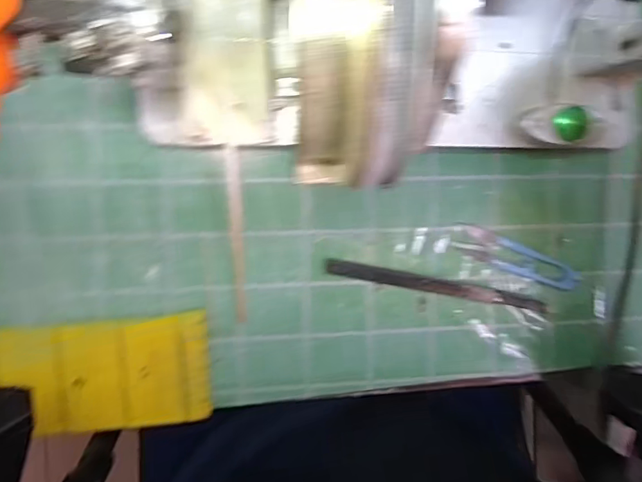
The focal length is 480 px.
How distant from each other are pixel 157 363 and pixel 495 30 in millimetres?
330

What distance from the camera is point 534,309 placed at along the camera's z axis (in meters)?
0.36

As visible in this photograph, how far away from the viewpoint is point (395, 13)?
136 millimetres

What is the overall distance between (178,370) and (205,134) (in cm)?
16.5

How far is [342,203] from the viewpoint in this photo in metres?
0.35

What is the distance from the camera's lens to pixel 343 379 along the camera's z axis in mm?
372

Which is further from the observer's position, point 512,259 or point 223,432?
point 223,432

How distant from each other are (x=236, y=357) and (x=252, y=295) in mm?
48

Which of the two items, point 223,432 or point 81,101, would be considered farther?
point 223,432

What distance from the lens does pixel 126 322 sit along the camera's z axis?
353 mm

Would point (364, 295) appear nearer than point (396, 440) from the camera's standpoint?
Yes

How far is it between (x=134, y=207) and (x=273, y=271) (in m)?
0.11

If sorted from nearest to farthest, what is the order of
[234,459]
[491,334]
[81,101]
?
[81,101] < [491,334] < [234,459]

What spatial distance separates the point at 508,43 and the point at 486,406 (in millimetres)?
318

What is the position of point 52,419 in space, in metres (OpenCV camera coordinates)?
(-0.181, 0.119, 0.353)

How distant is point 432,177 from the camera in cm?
35.1

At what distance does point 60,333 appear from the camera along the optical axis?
348 millimetres

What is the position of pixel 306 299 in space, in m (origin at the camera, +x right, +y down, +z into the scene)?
(-0.009, 0.042, 0.362)

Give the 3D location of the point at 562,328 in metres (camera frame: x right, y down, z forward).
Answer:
(0.191, 0.068, 0.373)

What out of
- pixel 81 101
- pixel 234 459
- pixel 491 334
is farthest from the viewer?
pixel 234 459

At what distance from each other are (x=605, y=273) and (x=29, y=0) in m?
0.40

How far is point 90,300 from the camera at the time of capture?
0.35m

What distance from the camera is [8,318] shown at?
1.135 feet
